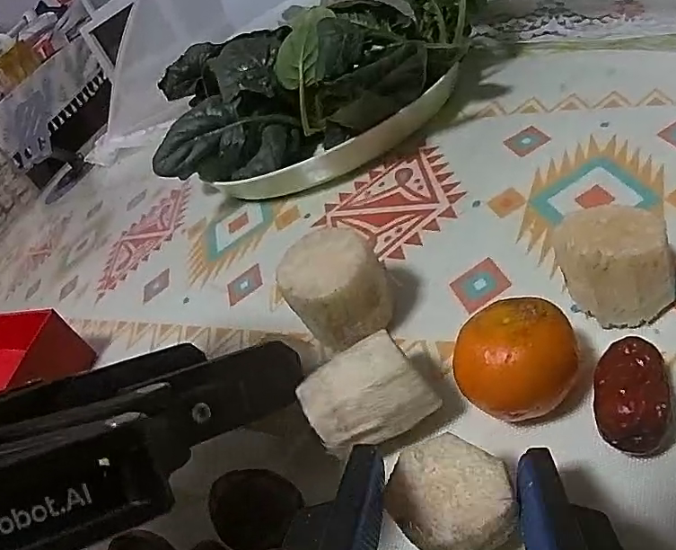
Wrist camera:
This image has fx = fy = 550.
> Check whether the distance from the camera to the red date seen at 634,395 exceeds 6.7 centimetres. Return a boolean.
true
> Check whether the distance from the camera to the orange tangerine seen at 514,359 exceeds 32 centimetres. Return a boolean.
false
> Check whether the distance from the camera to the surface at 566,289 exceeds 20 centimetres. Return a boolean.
false
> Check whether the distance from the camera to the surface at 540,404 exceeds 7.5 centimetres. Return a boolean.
true
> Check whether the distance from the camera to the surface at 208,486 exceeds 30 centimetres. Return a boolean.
false
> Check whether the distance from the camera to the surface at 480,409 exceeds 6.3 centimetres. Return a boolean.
true
